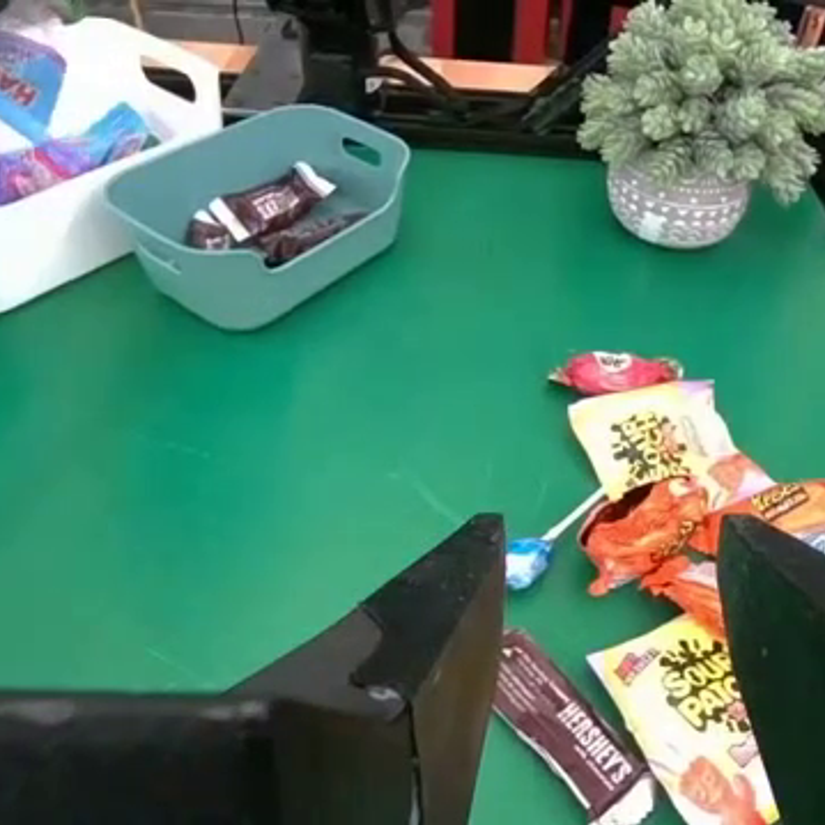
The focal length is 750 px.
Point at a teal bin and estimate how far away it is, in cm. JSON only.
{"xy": [224, 286], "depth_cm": 37.2}
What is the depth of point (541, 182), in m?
0.531
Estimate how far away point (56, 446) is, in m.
0.339
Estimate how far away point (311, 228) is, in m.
0.439
